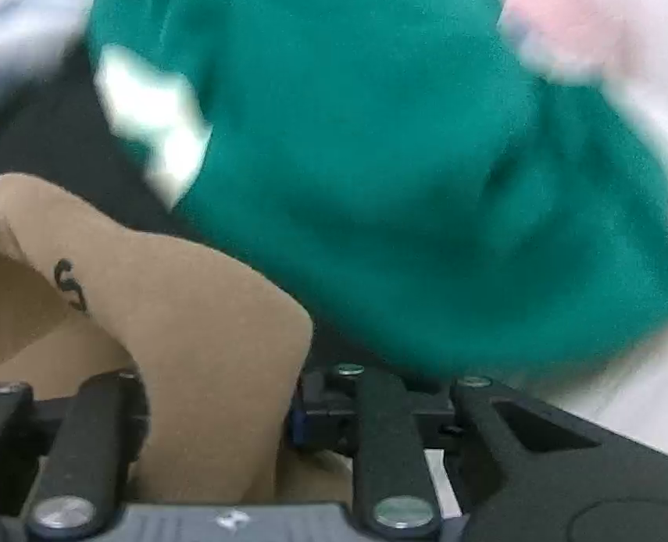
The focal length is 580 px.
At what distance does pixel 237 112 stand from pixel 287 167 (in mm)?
34

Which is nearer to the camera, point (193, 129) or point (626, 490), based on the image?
point (626, 490)

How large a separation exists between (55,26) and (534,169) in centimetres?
25.4

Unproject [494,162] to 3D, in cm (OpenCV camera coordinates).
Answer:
(6.1, -3.9, 21.2)

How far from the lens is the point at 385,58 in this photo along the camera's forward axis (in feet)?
0.724

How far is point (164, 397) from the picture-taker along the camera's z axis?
9.0cm

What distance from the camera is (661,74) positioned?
1306 mm

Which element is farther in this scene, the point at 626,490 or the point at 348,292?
the point at 348,292

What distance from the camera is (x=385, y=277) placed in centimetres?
22.6

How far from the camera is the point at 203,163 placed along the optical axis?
0.734 feet

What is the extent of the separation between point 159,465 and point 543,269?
0.661ft

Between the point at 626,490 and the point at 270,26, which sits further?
the point at 270,26

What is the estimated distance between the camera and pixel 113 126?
242mm

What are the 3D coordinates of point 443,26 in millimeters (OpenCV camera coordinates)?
(49, -100, 226)

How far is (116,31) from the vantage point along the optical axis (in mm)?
255

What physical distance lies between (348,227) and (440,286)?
4.7cm

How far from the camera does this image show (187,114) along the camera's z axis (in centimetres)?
23.2

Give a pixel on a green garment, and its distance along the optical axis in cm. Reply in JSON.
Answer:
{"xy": [384, 154], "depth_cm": 21.1}
